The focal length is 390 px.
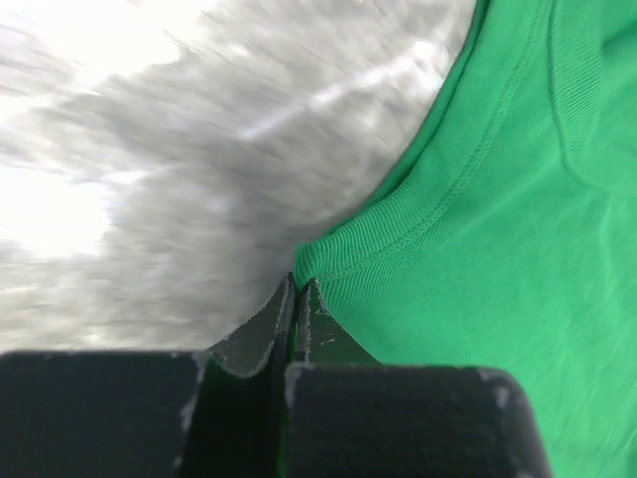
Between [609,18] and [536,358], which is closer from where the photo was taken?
[609,18]

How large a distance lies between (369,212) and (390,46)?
0.06 m

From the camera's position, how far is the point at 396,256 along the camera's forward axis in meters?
0.17

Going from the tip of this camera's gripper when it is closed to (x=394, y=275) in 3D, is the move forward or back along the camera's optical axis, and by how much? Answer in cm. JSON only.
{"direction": "forward", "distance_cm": 2.8}

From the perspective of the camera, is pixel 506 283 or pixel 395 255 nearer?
pixel 395 255

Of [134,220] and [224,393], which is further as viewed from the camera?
[134,220]

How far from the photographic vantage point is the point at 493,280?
20.3 cm

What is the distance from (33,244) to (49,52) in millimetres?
61

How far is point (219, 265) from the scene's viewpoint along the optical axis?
0.15 metres

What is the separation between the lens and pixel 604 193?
209mm

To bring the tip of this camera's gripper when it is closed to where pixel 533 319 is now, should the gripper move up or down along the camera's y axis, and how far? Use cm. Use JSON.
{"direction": "down", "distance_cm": 2.8}

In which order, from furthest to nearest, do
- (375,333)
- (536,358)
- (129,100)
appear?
(536,358) → (375,333) → (129,100)

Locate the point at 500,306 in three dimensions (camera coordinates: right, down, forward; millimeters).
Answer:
(100, 35, 212)

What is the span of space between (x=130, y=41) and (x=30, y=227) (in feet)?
0.23

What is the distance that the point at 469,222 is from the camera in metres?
0.18

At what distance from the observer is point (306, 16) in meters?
0.13

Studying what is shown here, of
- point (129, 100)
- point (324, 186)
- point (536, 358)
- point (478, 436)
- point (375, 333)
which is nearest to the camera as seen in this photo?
point (478, 436)

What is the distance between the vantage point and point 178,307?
0.501 ft

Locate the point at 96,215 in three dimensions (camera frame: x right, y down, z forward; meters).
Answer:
(-0.076, -0.009, 0.132)

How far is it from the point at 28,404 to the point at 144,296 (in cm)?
12.4

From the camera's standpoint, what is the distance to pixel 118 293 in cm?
14.3

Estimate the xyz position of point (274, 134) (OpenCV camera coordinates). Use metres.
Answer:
(-0.016, -0.039, 0.144)

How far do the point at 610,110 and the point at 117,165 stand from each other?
223 millimetres

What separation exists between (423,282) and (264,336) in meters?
0.12

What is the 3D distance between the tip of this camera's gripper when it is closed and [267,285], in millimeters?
20

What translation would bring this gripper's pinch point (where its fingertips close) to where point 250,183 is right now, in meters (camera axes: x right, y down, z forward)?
(-0.019, -0.039, -0.003)

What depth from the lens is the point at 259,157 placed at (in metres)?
0.14
